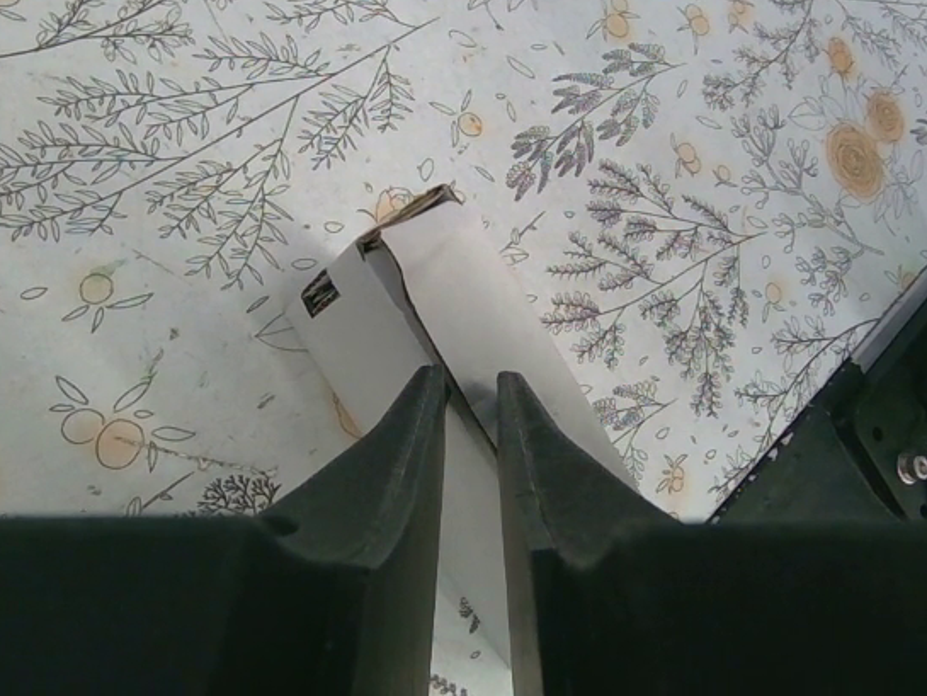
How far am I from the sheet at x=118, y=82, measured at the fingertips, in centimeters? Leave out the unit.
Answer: 14.5
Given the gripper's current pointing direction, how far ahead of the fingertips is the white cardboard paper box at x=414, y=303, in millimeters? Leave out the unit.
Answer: 16
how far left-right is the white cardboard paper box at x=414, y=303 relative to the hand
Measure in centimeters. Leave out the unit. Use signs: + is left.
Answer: 1.3
